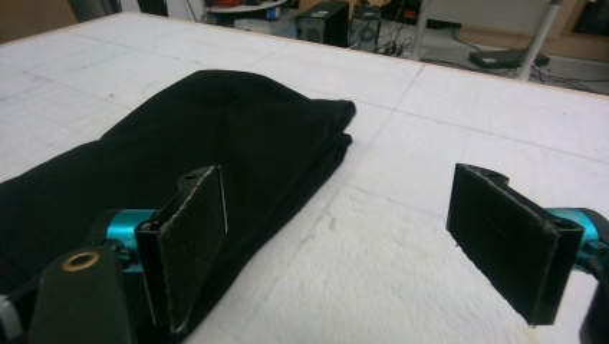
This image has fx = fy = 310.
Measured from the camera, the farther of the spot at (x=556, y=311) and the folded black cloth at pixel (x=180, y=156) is the folded black cloth at pixel (x=180, y=156).
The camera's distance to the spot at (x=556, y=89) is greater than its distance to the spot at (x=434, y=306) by 18.4 cm.
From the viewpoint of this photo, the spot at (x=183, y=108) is 29.9 cm away.
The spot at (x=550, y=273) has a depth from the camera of 6.6 cm.
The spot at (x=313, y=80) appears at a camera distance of 37.5 cm.
